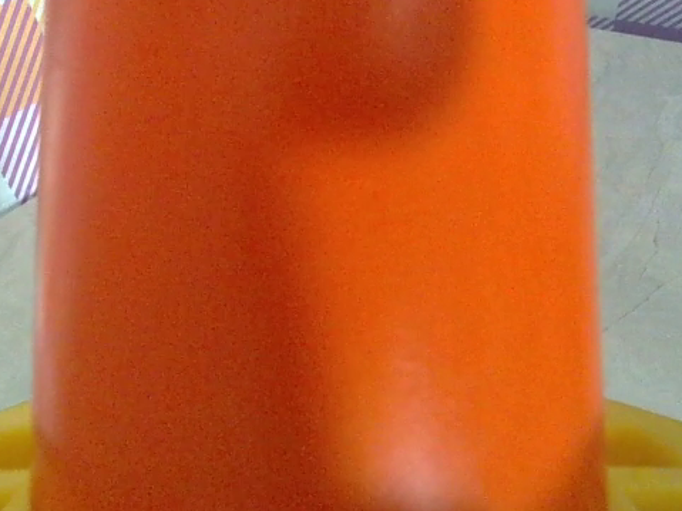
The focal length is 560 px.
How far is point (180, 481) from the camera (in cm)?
4.9
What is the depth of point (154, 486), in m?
0.050
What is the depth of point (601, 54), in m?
0.584
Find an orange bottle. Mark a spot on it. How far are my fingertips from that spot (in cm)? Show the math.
Where the fingertips would meet: pixel (314, 397), depth: about 9.3 cm
Orange bottle: pixel (318, 198), depth: about 4.8 cm
Ahead = object depth - fingertip depth = 4.8 - 9.3 = -4.5 cm
Right of the fingertips: about 0.0 cm
Down from the fingertips: about -3.4 cm
Distance = sqrt(ahead^2 + right^2 + down^2) = sqrt((-4.5)^2 + 0.0^2 + (-3.4)^2) = 5.6 cm
